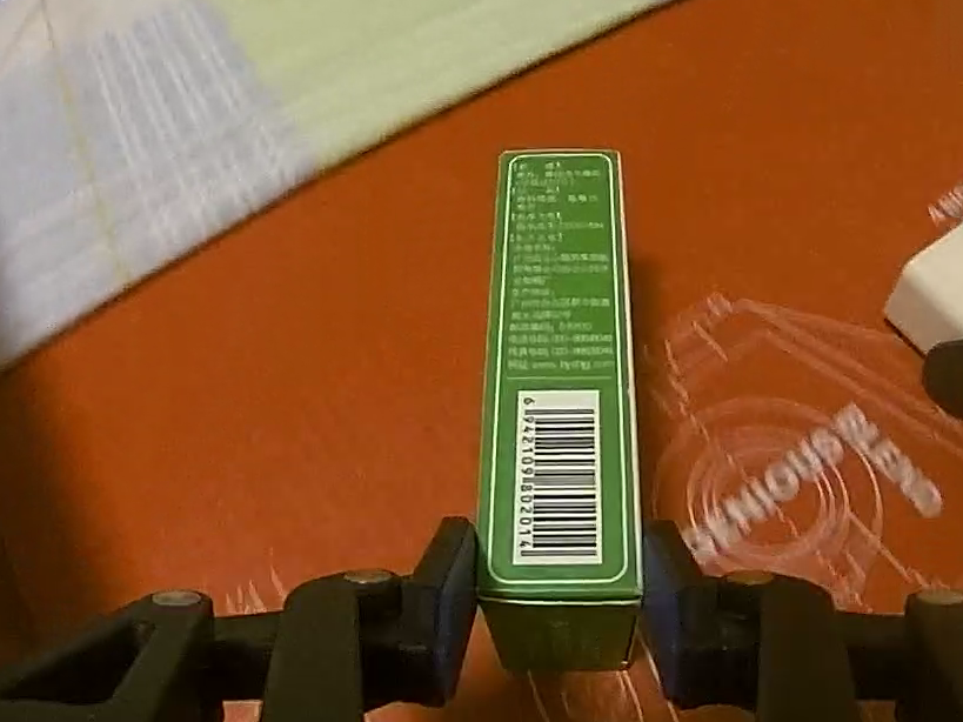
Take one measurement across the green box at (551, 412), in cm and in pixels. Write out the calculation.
True span: about 2.8 cm
Edges: (482, 412), (635, 412)
Apparent span = 635 - 482 = 153 px
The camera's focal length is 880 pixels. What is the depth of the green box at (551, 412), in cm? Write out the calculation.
Depth = focal length * true span / apparent span = 880 * 2.8 / 153 = 16.1 cm
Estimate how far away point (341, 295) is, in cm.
26.2
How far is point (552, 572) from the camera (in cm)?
14.0
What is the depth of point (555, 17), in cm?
33.4
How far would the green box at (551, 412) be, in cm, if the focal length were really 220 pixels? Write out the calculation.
Depth = focal length * true span / apparent span = 220 * 2.8 / 153 = 4.0 cm
